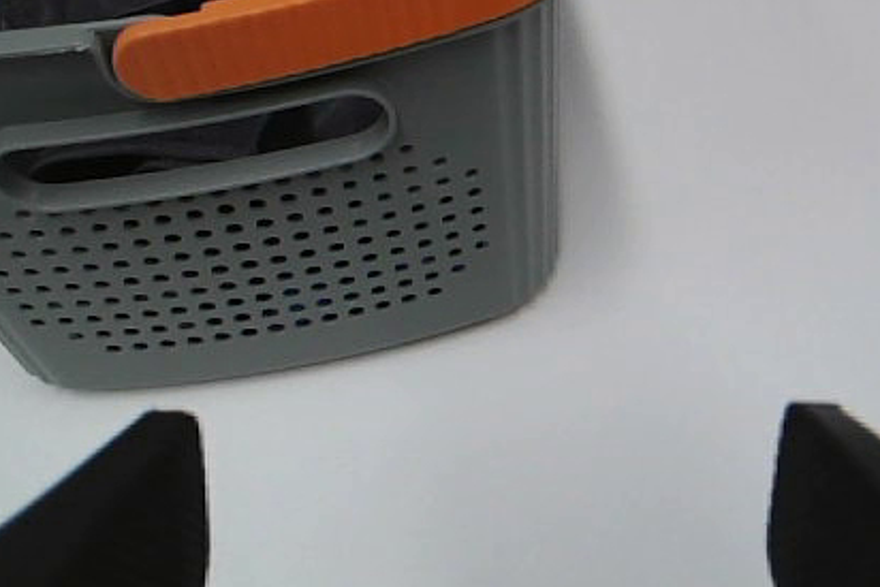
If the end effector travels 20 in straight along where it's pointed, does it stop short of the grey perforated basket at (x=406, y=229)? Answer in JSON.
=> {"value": false}
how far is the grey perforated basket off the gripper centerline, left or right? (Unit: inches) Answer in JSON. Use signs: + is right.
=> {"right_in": -0.9}
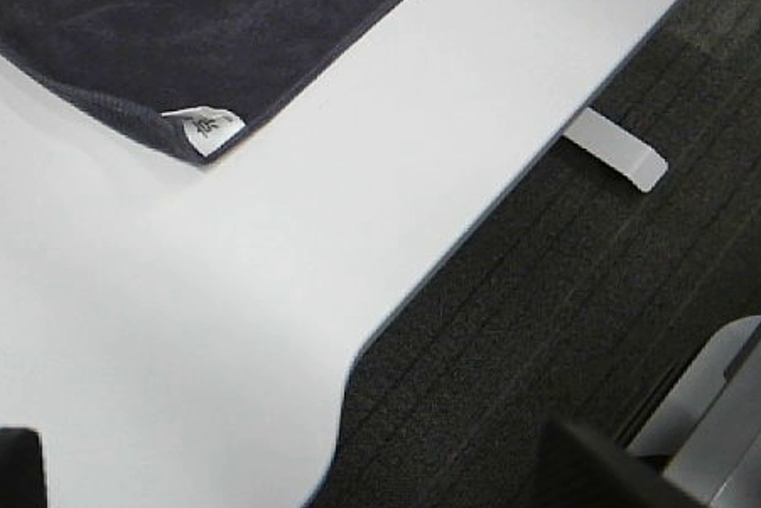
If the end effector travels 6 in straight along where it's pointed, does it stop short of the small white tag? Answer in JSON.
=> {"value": true}
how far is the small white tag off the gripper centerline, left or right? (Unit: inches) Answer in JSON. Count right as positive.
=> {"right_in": -1.2}
